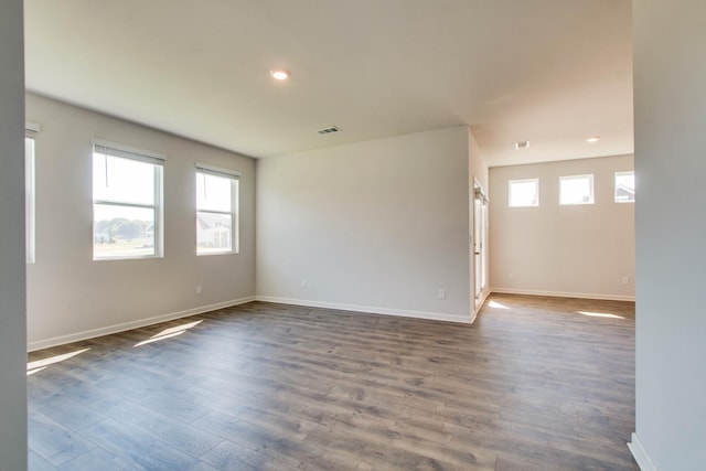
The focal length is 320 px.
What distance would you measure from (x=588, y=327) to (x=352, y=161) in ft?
13.3

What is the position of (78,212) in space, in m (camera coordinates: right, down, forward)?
(-3.17, -0.27, 3.68)

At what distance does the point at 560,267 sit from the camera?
638 cm

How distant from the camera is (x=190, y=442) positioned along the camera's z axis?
5.99 feet

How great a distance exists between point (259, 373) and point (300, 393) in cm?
54

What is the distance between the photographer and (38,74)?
295 centimetres

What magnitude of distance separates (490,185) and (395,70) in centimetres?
489

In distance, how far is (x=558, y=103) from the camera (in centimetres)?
363

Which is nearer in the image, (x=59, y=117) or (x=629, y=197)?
(x=59, y=117)

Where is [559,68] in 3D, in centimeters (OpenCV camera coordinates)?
(187, -151, 287)

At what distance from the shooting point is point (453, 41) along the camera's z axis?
247cm

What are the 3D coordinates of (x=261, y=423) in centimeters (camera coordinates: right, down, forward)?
(-58, 119, 202)

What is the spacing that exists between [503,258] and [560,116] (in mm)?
3529

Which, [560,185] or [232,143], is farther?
[560,185]

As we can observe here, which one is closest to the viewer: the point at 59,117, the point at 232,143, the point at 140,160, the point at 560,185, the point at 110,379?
the point at 110,379

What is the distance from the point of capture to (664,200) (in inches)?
56.8

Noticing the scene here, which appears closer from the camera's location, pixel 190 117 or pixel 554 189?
pixel 190 117

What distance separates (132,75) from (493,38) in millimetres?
3183

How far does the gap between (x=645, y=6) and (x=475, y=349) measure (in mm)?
2910

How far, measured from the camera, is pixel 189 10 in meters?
2.12

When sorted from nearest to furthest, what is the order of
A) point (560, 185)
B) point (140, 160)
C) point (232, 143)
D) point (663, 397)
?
point (663, 397)
point (140, 160)
point (232, 143)
point (560, 185)

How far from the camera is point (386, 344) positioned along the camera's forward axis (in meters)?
3.48

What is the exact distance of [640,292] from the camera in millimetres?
1712
